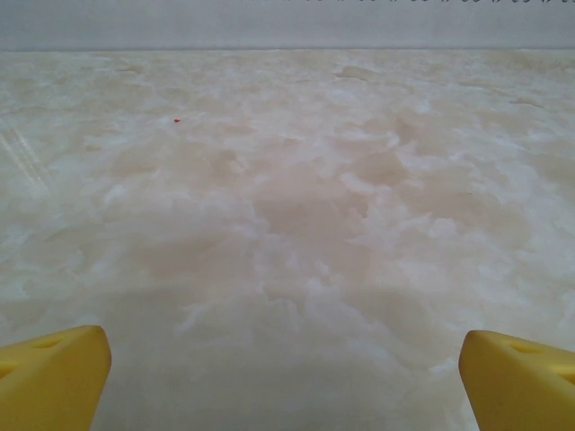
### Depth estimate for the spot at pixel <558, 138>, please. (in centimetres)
27.9cm.

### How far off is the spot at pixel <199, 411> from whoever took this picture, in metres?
0.142m.

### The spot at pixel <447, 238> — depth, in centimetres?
20.7cm.

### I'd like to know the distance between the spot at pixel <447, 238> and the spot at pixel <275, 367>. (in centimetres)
12.5cm.

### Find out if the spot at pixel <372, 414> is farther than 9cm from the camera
Yes.

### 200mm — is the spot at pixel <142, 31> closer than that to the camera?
No.

